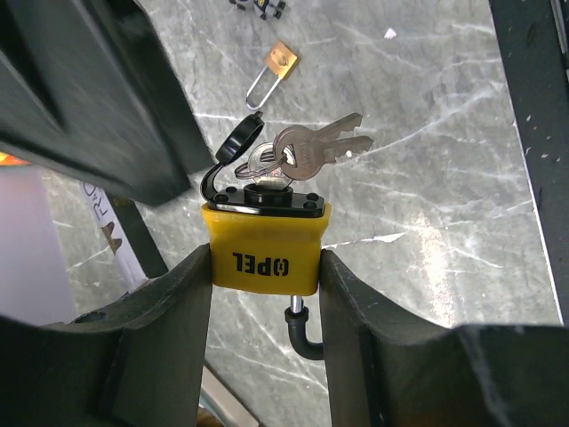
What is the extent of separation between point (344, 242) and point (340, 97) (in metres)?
0.139

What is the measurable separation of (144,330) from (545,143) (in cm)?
30.1

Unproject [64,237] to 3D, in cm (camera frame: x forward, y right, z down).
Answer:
(61.4, -39.0, 3.8)

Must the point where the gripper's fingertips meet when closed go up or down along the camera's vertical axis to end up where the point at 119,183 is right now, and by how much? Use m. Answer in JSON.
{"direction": "up", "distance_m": 0.026}

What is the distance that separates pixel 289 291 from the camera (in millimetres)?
135

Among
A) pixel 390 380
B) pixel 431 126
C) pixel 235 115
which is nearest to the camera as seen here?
pixel 390 380

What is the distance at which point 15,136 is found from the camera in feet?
0.282

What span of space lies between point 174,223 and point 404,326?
16.92 inches

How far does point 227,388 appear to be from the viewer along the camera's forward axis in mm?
460

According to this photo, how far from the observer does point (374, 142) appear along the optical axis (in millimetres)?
316

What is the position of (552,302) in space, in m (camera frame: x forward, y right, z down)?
(0.265, 0.208, 0.067)

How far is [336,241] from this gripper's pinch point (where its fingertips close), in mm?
209

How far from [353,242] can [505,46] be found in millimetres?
199

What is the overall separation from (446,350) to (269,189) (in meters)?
0.098

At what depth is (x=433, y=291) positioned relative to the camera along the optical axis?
12.16 inches

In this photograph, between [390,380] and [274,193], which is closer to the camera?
[390,380]

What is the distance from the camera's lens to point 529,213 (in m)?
0.264

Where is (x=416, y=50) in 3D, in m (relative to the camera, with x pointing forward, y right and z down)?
(0.286, 0.111, -0.137)

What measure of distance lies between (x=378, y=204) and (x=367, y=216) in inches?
0.63

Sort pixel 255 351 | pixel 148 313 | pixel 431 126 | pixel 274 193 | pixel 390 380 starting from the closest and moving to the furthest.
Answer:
pixel 390 380 < pixel 148 313 < pixel 274 193 < pixel 431 126 < pixel 255 351

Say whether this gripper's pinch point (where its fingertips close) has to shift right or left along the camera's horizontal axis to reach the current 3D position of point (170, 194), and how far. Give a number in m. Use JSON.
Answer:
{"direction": "left", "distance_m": 0.025}

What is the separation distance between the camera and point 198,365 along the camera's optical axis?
0.111 m

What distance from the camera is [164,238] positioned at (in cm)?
48.0

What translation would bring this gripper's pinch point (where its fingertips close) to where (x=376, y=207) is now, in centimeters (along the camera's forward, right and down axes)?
(17.4, 9.2, -2.5)

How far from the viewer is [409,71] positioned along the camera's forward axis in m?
0.292

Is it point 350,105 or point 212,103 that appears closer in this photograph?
point 350,105

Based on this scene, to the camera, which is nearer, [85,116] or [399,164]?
[85,116]
